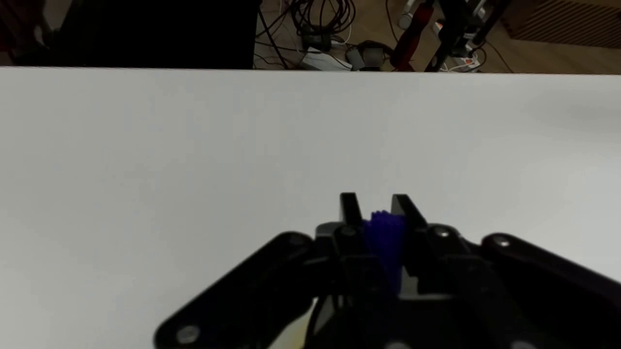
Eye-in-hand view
**If I'm looking through this camera, how far away is pixel (370, 99), in cm? Round it. Number only.**
33

**What depth does the camera see pixel (129, 141) at, in cm? Round it. Number only.**
26

**Tell me the distance from the viewpoint to pixel (362, 232). (Unit: cm) Round it. Number only.**
14

